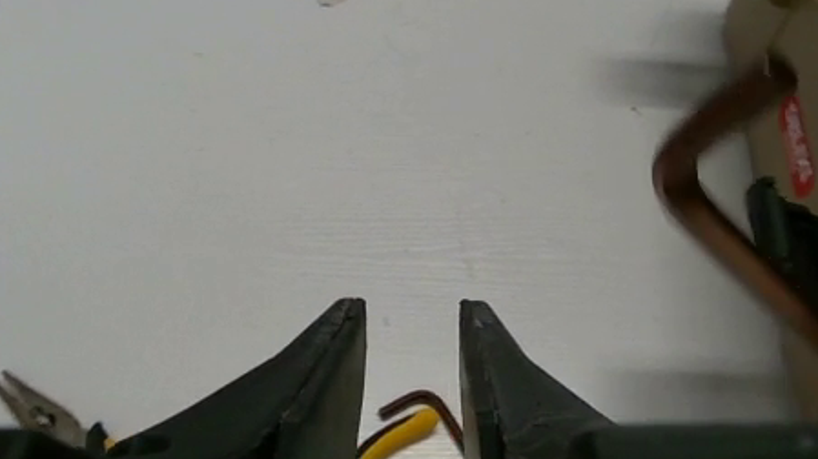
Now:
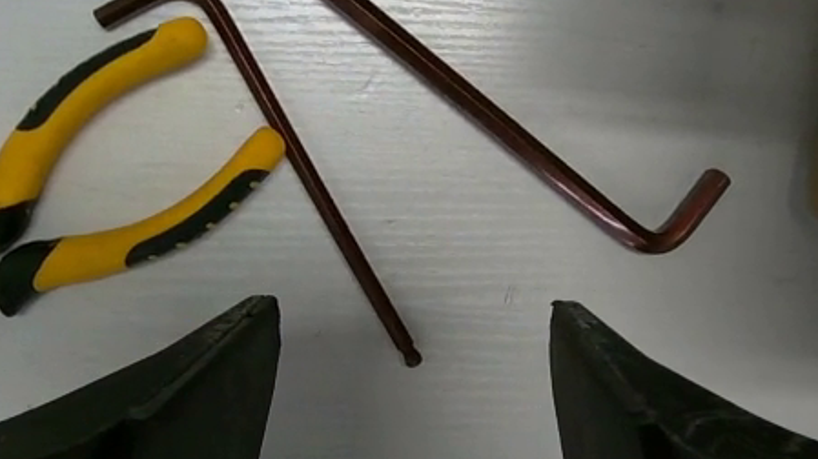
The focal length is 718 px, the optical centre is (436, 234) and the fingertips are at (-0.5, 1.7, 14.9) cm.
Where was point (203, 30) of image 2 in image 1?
[434, 417]
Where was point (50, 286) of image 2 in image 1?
out of view
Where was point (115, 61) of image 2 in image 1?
[391, 432]
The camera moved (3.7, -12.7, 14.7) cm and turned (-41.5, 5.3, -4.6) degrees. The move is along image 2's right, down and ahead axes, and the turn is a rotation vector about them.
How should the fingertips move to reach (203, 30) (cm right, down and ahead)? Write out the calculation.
Match in image 1: (434, 417)
Lens distortion: small
With the camera's turn undone = (434, 417) rotated by (41.5, -5.3, 4.6) degrees = (368, -139)
Disparity in y = -139 - 30 = -169 px
Pixels from centre = -139 - 234 = -373 px
Depth = (focal length · move down - pixels from centre · move ahead) / disparity = (718 · (-12.7) - (-373) · 14.7) / (-169) = (-9118.6 - (-5483.1)) / (-169) = -3635.5 / (-169) = 21.5 cm
Right of the camera = (x - centre x) · depth / focal length = (203 - 436) · 21.5 / 718 = -7.0 cm
Down from the camera = (y - centre y) · depth / focal length = (30 - 234) · 21.5 / 718 = -6.1 cm
Offset = (right, down, depth) - fingertips = (-7.0, -6.1, 21.5) - (-0.5, 1.7, 14.9) = (-6.5, -7.8, 6.6) cm
Is that point where the fingertips would close? no
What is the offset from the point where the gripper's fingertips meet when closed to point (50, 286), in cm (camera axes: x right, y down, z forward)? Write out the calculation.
Match in image 1: out of view, so can't triangulate
Estimated depth ≈ 21.4 cm
Right of the camera = (x - centre x) · depth / focal length = (50 - 436) · 21.4 / 718 = -11.5 cm
Down from the camera = (y - centre y) · depth / focal length = (286 - 234) · 21.4 / 718 = 1.5 cm
Offset = (right, down, depth) - fingertips = (-11.5, 1.5, 21.4) - (-0.5, 1.7, 14.9) = (-11.0, -0.2, 6.5) cm
Is that point where the fingertips would close? no
